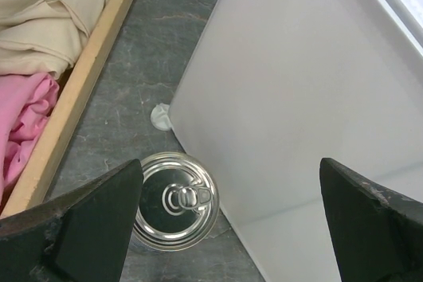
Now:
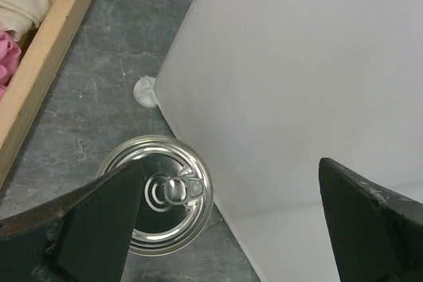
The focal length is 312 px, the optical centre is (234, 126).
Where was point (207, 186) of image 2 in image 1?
[214, 194]
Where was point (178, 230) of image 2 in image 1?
[190, 231]
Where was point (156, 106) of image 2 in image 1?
[170, 129]
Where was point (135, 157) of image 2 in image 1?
[152, 171]
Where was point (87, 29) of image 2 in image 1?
[110, 65]
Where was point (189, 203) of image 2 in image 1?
[199, 208]
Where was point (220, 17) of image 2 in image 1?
[219, 55]
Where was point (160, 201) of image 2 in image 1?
[175, 207]
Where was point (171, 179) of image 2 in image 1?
[184, 188]
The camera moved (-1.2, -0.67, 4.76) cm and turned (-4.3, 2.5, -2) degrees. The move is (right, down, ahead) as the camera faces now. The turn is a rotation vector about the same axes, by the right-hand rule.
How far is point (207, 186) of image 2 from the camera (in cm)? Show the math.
Same point in image 1: (214, 194)
Lens distortion: small
With the camera's turn undone = (214, 194) rotated by (4.3, -2.5, 2) degrees = (199, 169)
Parallax in y = 169 - 186 = -17 px
Pixels from centre = 169 - 126 = 43 px
Depth = (focal length × move down - pixels from centre × move ahead) / parallax = (312 × (-0.67) - 43 × 4.76) / (-17) = (-209.04 - 204.68) / (-17) = -413.72 / (-17) = 24.3 cm
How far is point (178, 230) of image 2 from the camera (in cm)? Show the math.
Same point in image 1: (190, 231)
Lens distortion: small
With the camera's turn undone = (190, 231) rotated by (4.3, -2.5, 2) degrees = (174, 204)
Parallax in y = 204 - 230 = -26 px
Pixels from centre = 204 - 126 = 78 px
Depth = (focal length × move down - pixels from centre × move ahead) / parallax = (312 × (-0.67) - 78 × 4.76) / (-26) = (-209.04 - 371.28) / (-26) = -580.32 / (-26) = 22.3 cm
